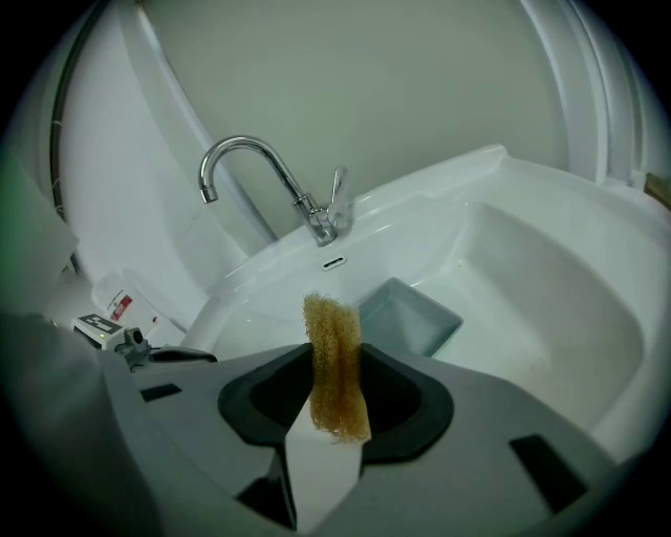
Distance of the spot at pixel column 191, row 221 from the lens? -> 368 millimeters
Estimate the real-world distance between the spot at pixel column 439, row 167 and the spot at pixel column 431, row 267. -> 226 millimeters
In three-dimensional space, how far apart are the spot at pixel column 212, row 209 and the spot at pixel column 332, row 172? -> 363 millimeters
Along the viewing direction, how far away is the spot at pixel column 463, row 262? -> 265 millimeters
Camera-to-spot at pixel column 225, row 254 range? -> 434 millimeters
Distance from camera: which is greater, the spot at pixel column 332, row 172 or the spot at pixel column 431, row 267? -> The spot at pixel column 332, row 172
